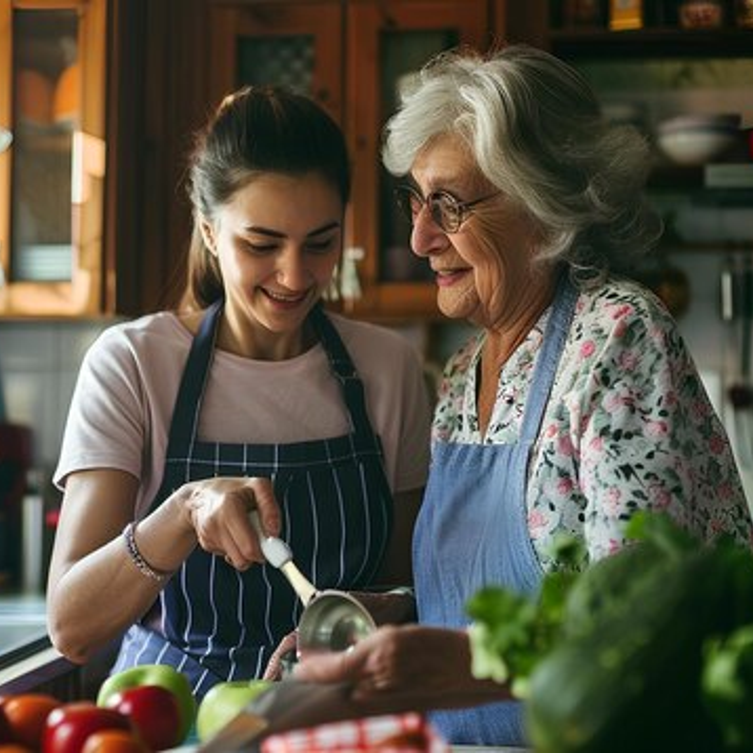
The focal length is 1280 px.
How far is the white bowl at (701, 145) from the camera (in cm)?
302.3
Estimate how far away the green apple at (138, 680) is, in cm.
111.5
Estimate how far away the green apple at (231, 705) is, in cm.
104.7
